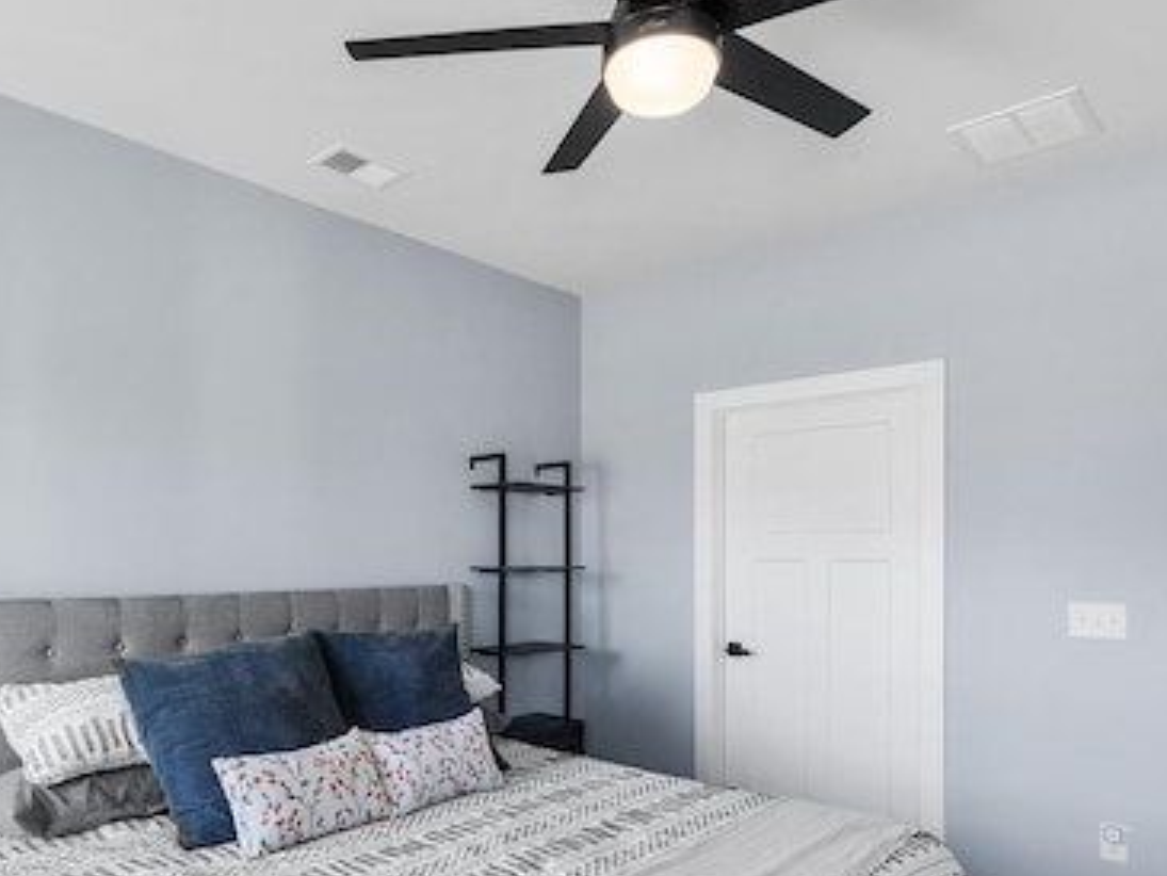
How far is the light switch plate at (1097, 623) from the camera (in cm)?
312.1
